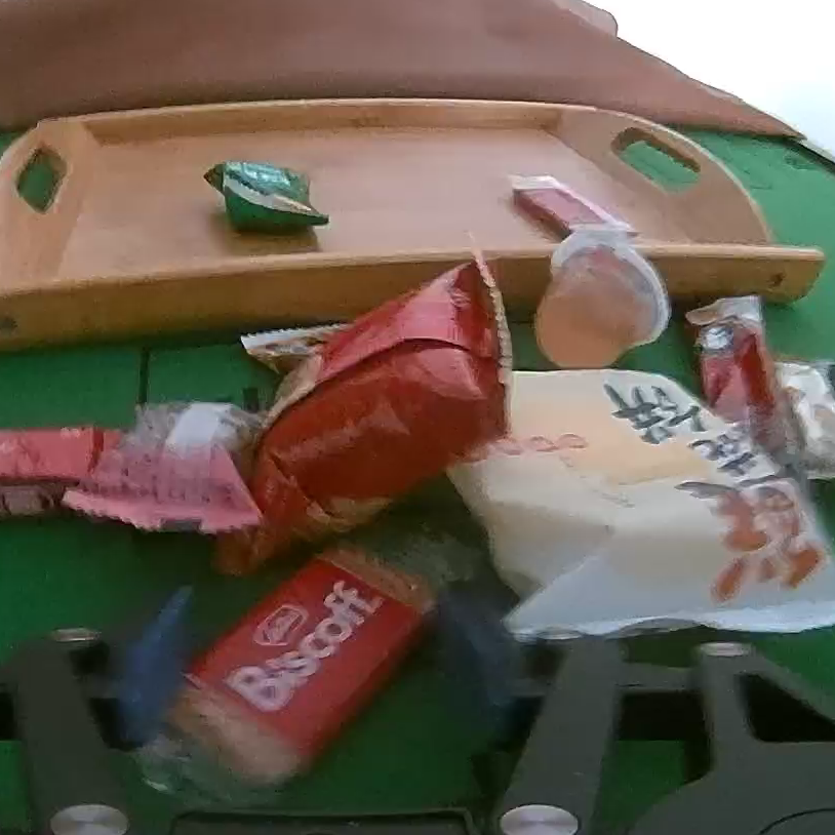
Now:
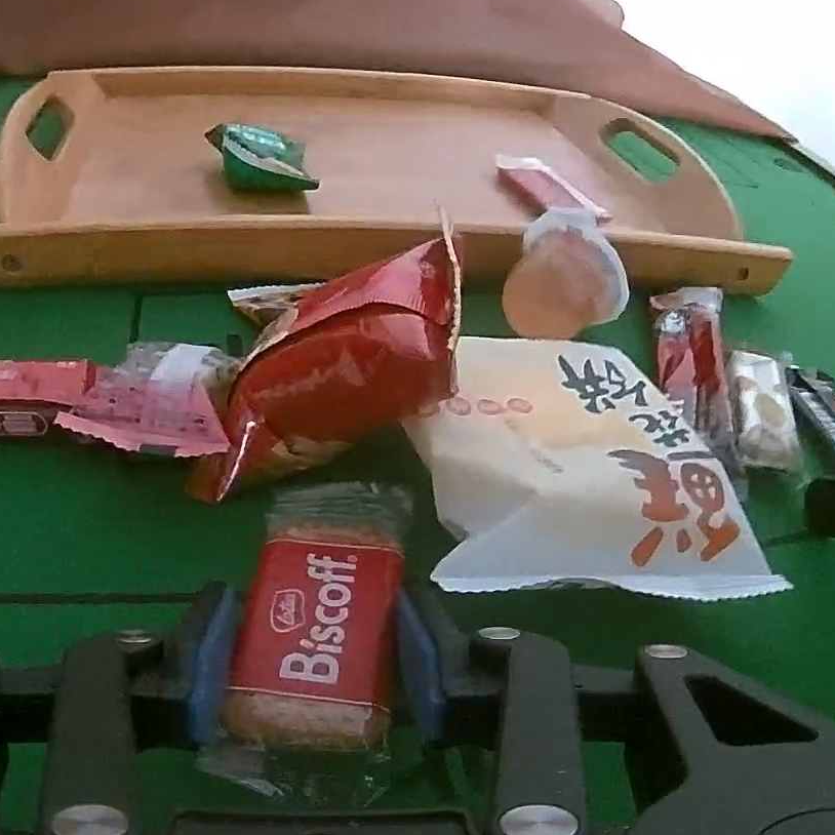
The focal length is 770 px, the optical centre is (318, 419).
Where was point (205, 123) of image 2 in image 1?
[203, 164]
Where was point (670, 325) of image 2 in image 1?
[712, 341]
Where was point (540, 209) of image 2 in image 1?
[564, 229]
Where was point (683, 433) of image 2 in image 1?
[748, 457]
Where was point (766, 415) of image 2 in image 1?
[827, 426]
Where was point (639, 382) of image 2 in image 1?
[692, 406]
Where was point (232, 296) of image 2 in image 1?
[246, 344]
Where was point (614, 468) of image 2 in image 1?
[686, 499]
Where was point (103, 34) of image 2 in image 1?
[91, 80]
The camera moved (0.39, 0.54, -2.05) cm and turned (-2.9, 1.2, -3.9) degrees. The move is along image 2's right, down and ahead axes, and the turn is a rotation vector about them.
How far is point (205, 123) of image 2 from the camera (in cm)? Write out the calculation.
Match in image 1: (203, 164)
Lens distortion: too large to triangulate
Depth ≈ 41.9 cm
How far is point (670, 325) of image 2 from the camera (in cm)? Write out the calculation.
Match in image 1: (712, 341)
Lens distortion: too large to triangulate
Depth ≈ 27.2 cm
